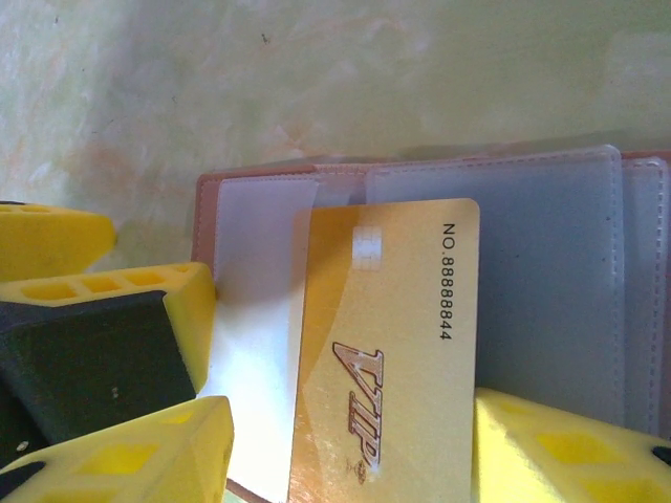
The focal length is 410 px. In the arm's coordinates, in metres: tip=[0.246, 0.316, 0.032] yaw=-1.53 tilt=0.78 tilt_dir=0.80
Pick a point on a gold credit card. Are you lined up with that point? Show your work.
Gold credit card: pixel (383, 430)
Spot straight below the gripper: (365, 403)
Gap right in the picture ≈ 0.005 m
Gap up in the picture ≈ -0.006 m
Picture right, in the arm's axes = (cos(yaw), sin(yaw)) = (cos(-1.53), sin(-1.53)) = (0.041, -0.999)
Picture up, in the arm's axes = (-sin(yaw), cos(yaw)) = (0.999, 0.041)
Move = gap right × picture right + gap up × picture up = 0.005 × (0.041, -0.999) + (-0.006) × (0.999, 0.041) = (-0.006, -0.005) m
Target = tip + move = (0.246, 0.316) + (-0.006, -0.005) = (0.240, 0.311) m
Length of the move = √((-0.006)² + (-0.005)²) = 0.008 m
Lined up (within 0.02 m)? 0.008 < 0.02, so yes
